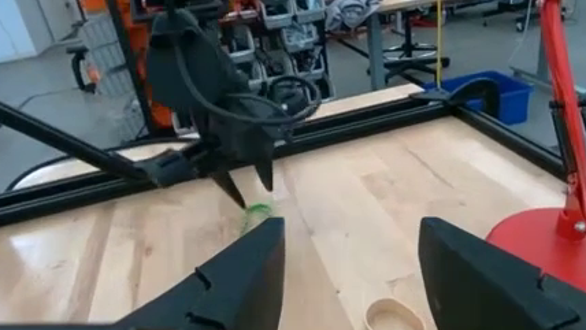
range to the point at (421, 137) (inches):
25.8
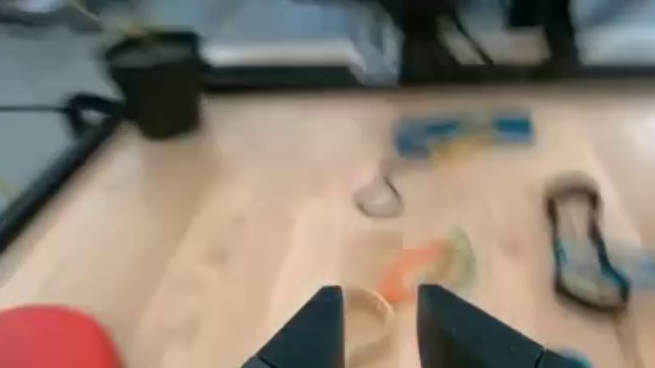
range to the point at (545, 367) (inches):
2.7
